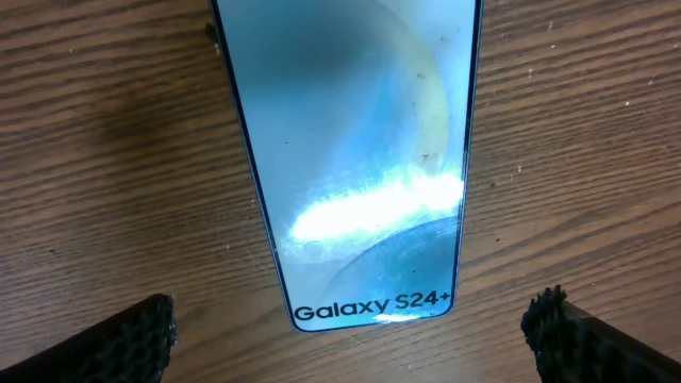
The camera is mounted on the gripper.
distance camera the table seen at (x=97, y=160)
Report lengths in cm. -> Close to 11.9 centimetres.
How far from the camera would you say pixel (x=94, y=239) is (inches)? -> 5.3 inches.
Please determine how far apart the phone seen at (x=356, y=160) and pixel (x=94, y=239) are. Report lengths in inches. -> 4.3 inches or so.
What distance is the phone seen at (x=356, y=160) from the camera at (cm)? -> Roughly 11.8 centimetres from the viewpoint.
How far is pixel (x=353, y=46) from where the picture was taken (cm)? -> Roughly 10.0 centimetres.
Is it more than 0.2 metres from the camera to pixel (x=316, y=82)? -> no
